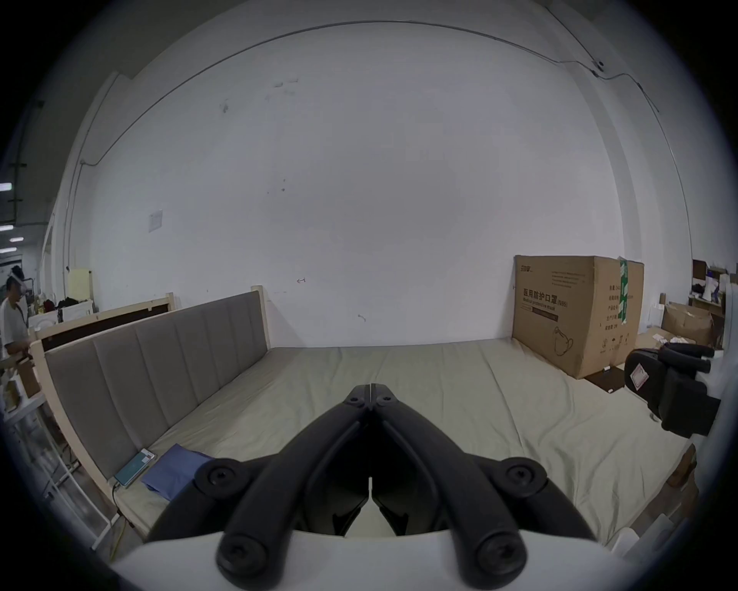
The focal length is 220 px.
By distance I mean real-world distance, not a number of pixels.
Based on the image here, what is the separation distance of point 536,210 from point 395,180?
0.909 meters

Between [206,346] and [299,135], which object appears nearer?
[206,346]

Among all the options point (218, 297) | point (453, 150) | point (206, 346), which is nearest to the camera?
point (206, 346)

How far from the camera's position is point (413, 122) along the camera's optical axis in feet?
3.333

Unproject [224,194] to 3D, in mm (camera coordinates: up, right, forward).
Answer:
(667, -944, 1127)

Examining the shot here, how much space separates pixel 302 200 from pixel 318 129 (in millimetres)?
475

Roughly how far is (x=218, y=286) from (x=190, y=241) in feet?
1.407

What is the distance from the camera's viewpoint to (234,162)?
1.092m

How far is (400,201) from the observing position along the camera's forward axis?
1096 millimetres

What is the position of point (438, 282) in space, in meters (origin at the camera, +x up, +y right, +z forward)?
(0.078, 0.378, 1.150)

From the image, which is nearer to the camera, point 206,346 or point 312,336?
point 206,346

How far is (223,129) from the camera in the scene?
1047mm

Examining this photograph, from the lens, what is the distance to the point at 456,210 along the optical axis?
3.565ft

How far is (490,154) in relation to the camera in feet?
3.322

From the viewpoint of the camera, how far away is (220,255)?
1186 mm

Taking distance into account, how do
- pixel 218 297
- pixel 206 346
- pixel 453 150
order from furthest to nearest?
pixel 218 297, pixel 453 150, pixel 206 346

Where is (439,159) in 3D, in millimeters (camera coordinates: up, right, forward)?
(779, 401, 1046)

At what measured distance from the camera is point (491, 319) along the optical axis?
3.817 ft

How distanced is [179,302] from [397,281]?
1.598 meters

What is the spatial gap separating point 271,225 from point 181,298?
942 mm

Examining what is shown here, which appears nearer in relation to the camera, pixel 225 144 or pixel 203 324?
pixel 203 324

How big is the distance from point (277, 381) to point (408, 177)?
1195 millimetres

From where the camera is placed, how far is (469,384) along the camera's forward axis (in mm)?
723
